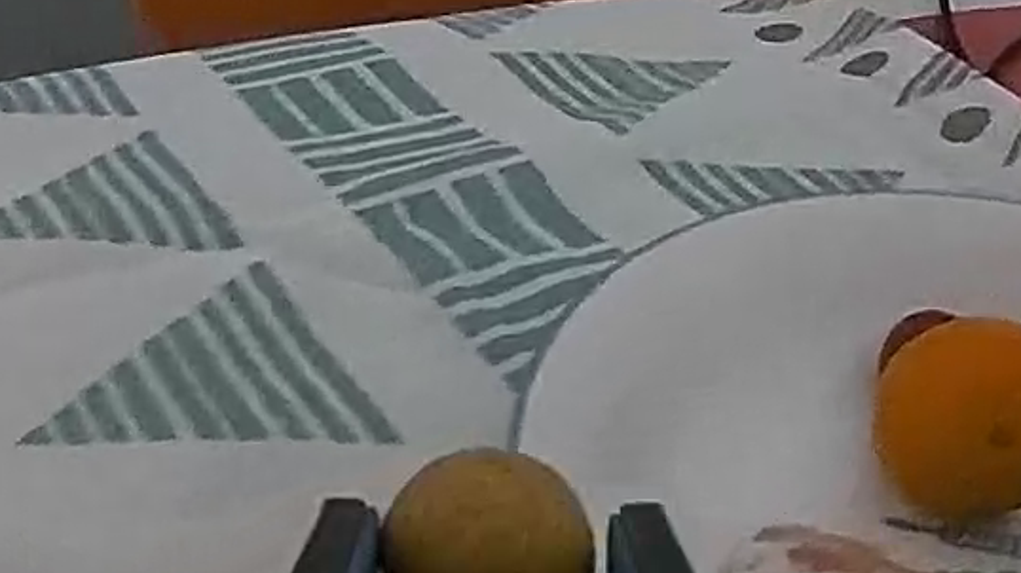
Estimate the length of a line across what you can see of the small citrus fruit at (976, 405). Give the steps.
Real size ≈ 4.0 cm
Edges: (976, 317), (976, 518)
Apparent size = 518 - 317 = 201 px
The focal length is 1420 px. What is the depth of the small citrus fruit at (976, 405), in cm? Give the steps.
Distance = focal length × real size / apparent size = 1420 × 4.0 / 201 = 28.3 cm
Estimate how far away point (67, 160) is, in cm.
38.6
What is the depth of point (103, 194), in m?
0.367
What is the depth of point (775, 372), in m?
0.293
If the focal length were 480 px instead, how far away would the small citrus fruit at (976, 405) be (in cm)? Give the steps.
Distance = focal length × real size / apparent size = 480 × 4.0 / 201 = 9.6 cm
